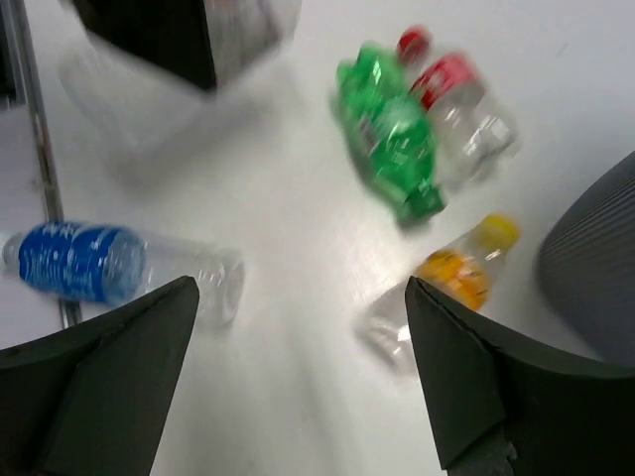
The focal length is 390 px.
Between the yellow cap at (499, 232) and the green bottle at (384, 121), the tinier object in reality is the yellow cap.
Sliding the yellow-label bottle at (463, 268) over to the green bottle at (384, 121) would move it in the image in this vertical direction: up.
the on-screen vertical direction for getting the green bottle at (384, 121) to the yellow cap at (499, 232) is down
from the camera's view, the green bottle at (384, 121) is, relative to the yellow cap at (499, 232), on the left.
